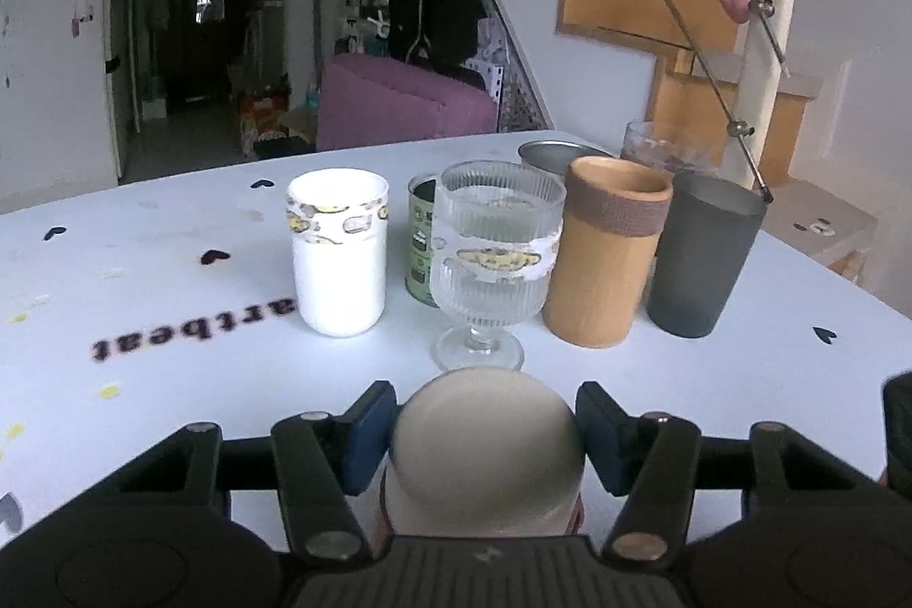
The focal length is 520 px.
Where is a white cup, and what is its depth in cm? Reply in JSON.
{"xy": [339, 250], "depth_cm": 28.5}
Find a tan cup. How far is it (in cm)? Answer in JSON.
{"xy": [603, 250], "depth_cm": 30.8}
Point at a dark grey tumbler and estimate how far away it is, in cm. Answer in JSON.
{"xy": [704, 253], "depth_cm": 33.1}
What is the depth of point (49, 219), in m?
0.416
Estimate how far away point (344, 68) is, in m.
1.237
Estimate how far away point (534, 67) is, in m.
0.881
